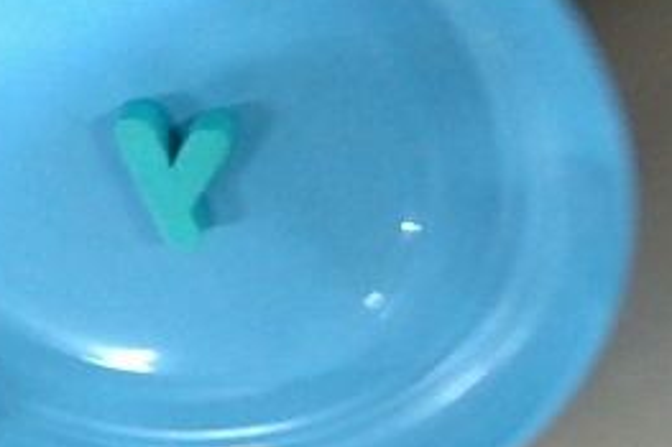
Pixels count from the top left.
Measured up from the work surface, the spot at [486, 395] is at 20 millimetres.
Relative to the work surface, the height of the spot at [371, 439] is 16 millimetres.
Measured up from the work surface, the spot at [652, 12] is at 0 millimetres.
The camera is 179 millimetres above the work surface.
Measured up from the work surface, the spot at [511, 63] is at 16 millimetres.
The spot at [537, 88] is 17 millimetres above the work surface.
